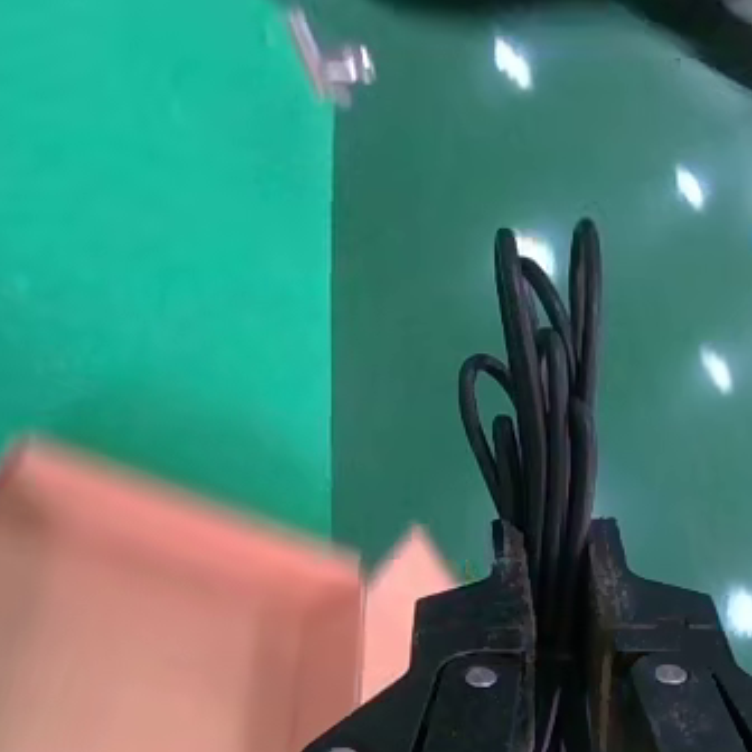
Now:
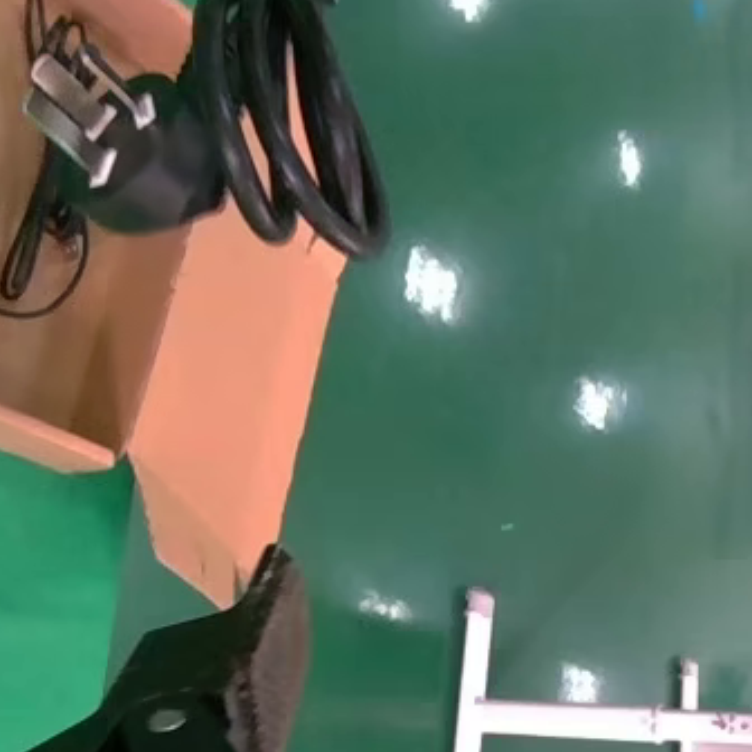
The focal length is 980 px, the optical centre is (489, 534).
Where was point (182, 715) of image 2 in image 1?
on the gripper
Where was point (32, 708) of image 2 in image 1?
out of view
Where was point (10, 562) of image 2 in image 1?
out of view
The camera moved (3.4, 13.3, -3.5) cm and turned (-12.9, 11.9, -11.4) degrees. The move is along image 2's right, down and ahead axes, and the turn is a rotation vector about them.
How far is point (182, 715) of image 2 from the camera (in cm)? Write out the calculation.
Same point in image 1: it moves with the camera, so can't triangulate
Estimated depth ≈ 10.9 cm
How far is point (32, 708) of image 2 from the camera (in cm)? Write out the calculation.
Same point in image 1: out of view, so can't triangulate
Estimated depth ≈ 50.9 cm
